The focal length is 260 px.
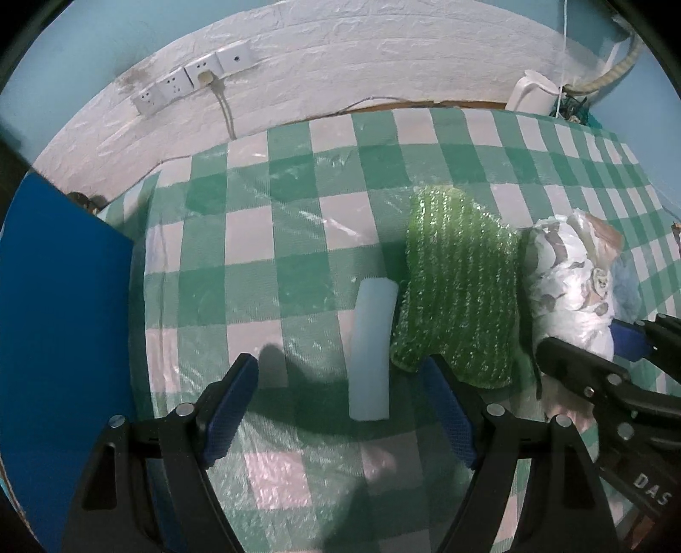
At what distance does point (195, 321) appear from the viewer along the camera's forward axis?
12.6cm

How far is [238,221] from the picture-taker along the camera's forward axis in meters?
0.146

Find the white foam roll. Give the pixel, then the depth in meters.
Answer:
(371,349), 0.118 meters

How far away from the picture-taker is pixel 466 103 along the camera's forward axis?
625mm

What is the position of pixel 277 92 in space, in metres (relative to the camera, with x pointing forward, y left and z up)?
(0.531, 0.161, 0.505)

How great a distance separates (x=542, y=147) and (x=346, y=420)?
0.262 meters

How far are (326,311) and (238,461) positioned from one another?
94 millimetres

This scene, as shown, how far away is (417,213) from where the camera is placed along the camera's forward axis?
0.470 ft

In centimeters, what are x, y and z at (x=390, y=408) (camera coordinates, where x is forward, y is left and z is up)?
(11.9, -2.6, -6.1)

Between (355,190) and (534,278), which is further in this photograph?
(355,190)

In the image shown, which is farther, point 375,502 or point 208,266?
point 208,266

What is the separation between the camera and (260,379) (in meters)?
0.122

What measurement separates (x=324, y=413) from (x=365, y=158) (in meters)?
0.151

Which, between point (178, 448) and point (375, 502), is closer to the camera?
point (178, 448)

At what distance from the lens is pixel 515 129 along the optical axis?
154 millimetres

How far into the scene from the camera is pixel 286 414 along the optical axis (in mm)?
117

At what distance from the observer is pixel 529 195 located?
149 mm

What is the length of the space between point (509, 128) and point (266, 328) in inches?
9.35
